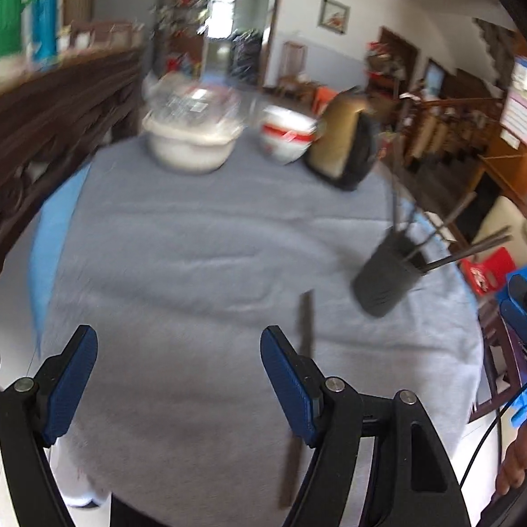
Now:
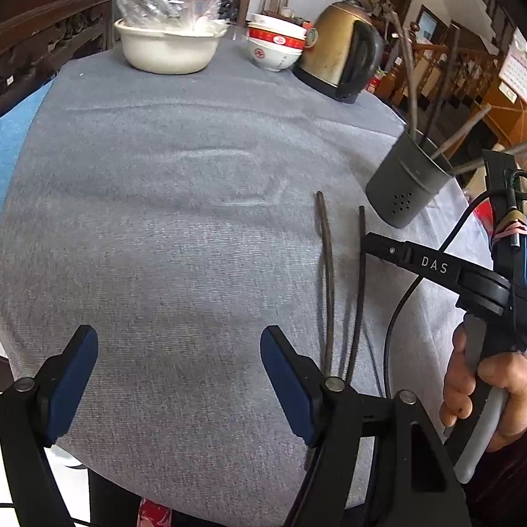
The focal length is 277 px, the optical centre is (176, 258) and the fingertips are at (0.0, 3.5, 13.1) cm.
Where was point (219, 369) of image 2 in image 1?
[213, 431]
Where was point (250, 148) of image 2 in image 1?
[253, 255]
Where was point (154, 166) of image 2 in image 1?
[174, 272]
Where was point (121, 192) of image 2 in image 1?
[147, 294]
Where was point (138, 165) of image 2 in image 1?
[161, 270]
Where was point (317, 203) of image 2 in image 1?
[304, 304]
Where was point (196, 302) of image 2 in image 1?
[199, 384]
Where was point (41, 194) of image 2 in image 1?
[84, 289]
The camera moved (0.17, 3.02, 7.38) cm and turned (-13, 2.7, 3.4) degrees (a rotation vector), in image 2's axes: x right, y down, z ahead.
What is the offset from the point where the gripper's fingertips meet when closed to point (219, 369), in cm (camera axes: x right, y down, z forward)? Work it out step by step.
In image 1: (213, 431)
Lens distortion: too large to triangulate
Depth ~ 16.2 cm
Right of the camera ~ 2.7 cm
Down from the camera ~ 6.9 cm
Offset = (right, down, depth) - fingertips = (2.7, 6.9, 16.2) - (0.0, 3.5, 13.1) = (2.7, 3.4, 3.1) cm
If I closed now, would that point be between the fingertips? no
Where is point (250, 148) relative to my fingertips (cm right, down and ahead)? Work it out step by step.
In image 1: (253, 255)
Lens distortion: too large to triangulate
Depth ~ 28.3 cm
Right of the camera ~ 8.3 cm
Down from the camera ~ -12.2 cm
Offset = (right, down, depth) - fingertips = (8.3, -12.2, 28.3) - (0.0, 3.5, 13.1) = (8.3, -15.7, 15.2) cm
If I closed now, would that point be between the fingertips? no
